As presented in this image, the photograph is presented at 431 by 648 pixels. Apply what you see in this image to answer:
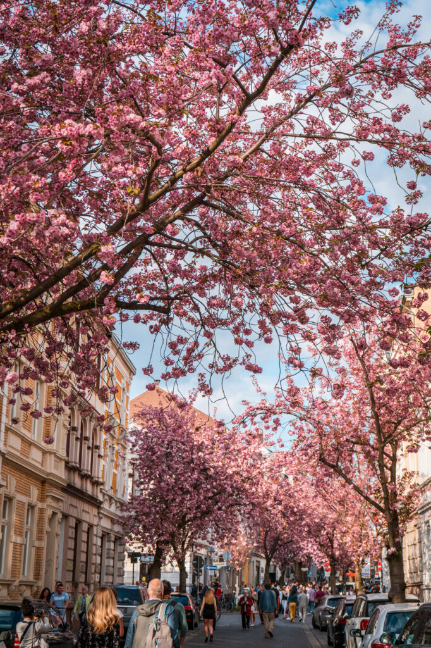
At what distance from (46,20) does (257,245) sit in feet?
12.5

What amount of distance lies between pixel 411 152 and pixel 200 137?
2778 mm

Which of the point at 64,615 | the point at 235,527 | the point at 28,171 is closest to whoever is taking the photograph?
the point at 28,171

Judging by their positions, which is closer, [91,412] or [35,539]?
[91,412]

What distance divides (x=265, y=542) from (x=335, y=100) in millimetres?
64738

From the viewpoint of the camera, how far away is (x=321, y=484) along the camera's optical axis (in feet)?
93.5

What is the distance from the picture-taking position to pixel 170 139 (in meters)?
9.06

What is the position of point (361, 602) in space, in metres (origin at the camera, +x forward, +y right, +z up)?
(18.55, 3.26, -6.23)

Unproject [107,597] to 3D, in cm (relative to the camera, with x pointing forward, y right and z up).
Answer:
(849, -111, -280)

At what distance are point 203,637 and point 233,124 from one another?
2315 centimetres

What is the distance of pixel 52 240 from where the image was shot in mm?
8977

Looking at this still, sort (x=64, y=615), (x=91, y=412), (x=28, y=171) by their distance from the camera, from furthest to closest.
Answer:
1. (x=64, y=615)
2. (x=91, y=412)
3. (x=28, y=171)

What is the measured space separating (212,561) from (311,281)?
63251 millimetres

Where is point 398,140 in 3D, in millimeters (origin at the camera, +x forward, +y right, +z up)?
(10961, 2418, 2426)

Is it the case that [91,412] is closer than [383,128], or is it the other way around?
[383,128]

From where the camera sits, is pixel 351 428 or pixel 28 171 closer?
pixel 28 171

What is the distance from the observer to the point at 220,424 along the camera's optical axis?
58.2 feet

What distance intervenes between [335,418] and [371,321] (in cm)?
1728

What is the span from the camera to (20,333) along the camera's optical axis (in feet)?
36.8

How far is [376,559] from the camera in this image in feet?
163

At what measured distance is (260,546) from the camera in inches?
3059

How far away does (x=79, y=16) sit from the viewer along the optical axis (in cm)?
1005

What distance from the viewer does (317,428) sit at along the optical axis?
80.1 ft
